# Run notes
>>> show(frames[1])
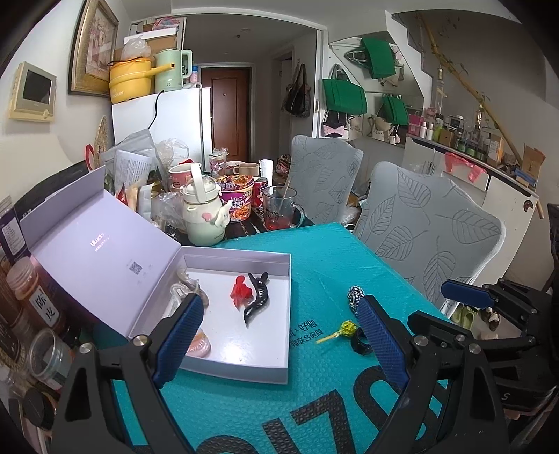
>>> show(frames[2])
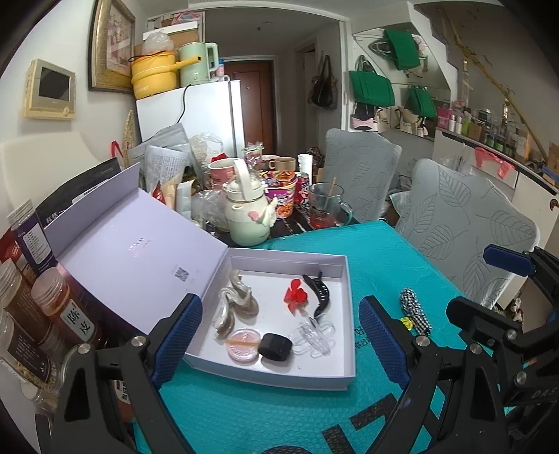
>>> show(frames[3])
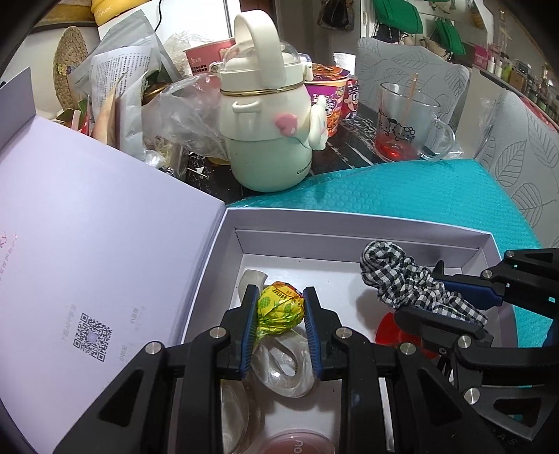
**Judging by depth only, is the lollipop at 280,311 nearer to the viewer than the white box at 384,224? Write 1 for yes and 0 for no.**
1

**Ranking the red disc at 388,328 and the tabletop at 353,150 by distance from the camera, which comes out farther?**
the tabletop

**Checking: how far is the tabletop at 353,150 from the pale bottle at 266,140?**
17.7 centimeters

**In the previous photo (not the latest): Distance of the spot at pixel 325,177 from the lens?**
100.8 centimeters

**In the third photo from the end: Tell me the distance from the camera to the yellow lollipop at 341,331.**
29.5 centimeters

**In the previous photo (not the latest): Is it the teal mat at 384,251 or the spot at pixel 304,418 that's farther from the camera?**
the teal mat at 384,251

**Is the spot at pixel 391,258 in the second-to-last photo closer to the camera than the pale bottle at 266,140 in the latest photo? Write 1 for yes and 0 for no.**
0

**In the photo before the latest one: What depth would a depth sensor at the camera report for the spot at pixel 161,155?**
48.6 centimeters

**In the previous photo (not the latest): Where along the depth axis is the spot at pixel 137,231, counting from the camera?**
29.3 centimeters

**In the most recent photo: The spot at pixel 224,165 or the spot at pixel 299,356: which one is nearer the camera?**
the spot at pixel 299,356

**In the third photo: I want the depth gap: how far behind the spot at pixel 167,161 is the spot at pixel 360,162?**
8.7 centimeters

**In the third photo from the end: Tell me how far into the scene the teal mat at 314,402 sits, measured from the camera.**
21.5 centimeters

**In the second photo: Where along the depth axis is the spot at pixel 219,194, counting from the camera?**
43.2 centimeters

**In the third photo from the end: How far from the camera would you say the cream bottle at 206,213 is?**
44.9 centimeters

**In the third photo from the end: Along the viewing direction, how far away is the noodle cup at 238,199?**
57.0 centimeters

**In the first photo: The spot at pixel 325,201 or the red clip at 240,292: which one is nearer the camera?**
the red clip at 240,292

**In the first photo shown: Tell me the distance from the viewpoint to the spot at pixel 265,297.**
35.2 centimeters

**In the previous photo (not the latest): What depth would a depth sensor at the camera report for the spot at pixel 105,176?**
28.5 centimeters

